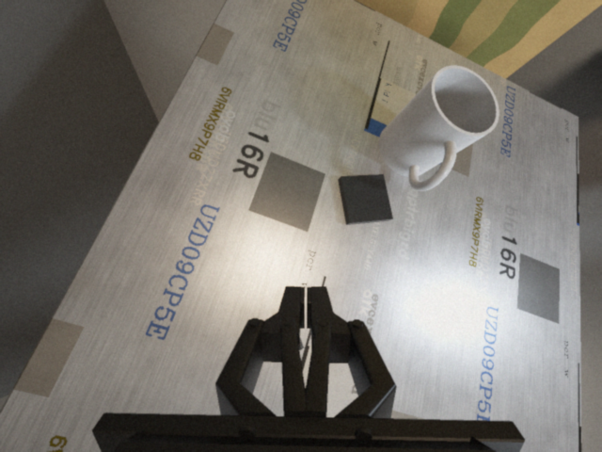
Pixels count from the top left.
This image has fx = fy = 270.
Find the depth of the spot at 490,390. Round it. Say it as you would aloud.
twenty-nine centimetres

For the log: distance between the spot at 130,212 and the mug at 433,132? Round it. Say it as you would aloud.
twenty-nine centimetres

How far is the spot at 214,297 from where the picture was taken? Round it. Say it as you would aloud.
twenty-four centimetres

